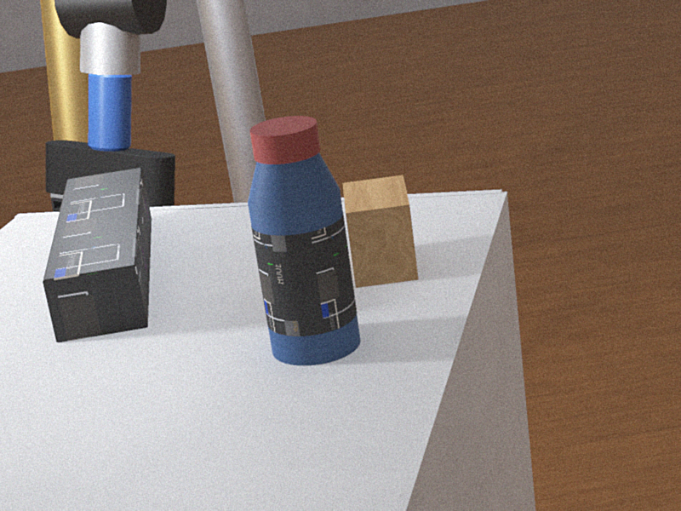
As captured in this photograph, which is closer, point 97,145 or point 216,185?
point 97,145

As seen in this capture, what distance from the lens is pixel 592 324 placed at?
193.6 centimetres

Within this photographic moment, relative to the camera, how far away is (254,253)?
0.76 meters

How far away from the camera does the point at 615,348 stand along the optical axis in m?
1.85

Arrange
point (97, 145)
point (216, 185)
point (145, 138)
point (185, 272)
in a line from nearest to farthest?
1. point (185, 272)
2. point (97, 145)
3. point (216, 185)
4. point (145, 138)

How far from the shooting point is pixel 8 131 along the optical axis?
136.58 inches

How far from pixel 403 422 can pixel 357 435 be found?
0.066ft

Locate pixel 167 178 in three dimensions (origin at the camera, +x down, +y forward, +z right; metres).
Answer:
(-0.072, 1.246, -0.162)

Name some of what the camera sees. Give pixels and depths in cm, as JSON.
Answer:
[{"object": "bottle", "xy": [300, 245], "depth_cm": 58.9}, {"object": "box", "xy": [100, 257], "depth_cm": 68.0}]

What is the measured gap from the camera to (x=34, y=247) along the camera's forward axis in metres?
0.82

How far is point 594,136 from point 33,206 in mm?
1190

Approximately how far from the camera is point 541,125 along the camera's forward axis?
2895 millimetres

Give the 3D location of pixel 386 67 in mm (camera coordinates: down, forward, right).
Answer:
(-505, 3583, 125)

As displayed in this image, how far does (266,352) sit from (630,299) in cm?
144.6

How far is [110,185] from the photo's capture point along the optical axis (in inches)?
31.39

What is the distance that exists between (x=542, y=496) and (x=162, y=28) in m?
2.96

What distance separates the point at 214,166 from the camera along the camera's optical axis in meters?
2.93

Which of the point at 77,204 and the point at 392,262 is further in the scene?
the point at 77,204
